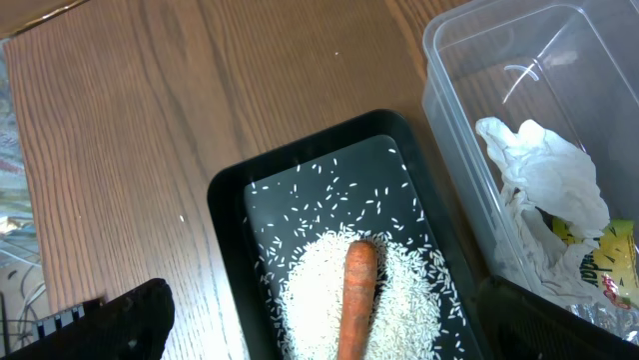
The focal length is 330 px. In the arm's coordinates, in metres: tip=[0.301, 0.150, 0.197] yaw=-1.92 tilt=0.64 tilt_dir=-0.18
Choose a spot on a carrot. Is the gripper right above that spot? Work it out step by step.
Carrot: pixel (360, 271)
Going straight down, the gripper lands at: (347, 258)
Offset right in the picture ≈ 0.011 m
Offset up in the picture ≈ -0.011 m
Picture right, in the arm's axes = (cos(yaw), sin(yaw)) = (cos(-1.92), sin(-1.92)) = (-0.342, -0.940)
Picture up, in the arm's axes = (-sin(yaw), cos(yaw)) = (0.940, -0.342)
Move = offset right * picture right + offset up * picture up = 0.011 * (-0.342, -0.940) + (-0.011) * (0.940, -0.342) = (-0.014, -0.007) m
New position = tip + move = (0.301, 0.150) + (-0.014, -0.007) = (0.287, 0.143) m
Length of the move = sqrt((-0.014)^2 + (-0.007)^2) = 0.016 m
Lined up (within 0.02 m)? 0.016 < 0.02, so yes
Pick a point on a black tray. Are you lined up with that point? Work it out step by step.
Black tray: pixel (247, 206)
Going straight down, the gripper lands at: (347, 258)
Offset right in the picture ≈ -0.099 m
Offset up in the picture ≈ 0.047 m
Picture right, in the arm's axes = (cos(yaw), sin(yaw)) = (cos(-1.92), sin(-1.92)) = (-0.342, -0.940)
Picture up, in the arm's axes = (-sin(yaw), cos(yaw)) = (0.940, -0.342)
Move = offset right * picture right + offset up * picture up = -0.099 * (-0.342, -0.940) + 0.047 * (0.940, -0.342) = (0.078, 0.077) m
New position = tip + move = (0.301, 0.150) + (0.078, 0.077) = (0.379, 0.227) m
Length of the move = sqrt(0.078^2 + 0.077^2) = 0.110 m
Lined up (within 0.02 m)? 0.110 >= 0.02, so no
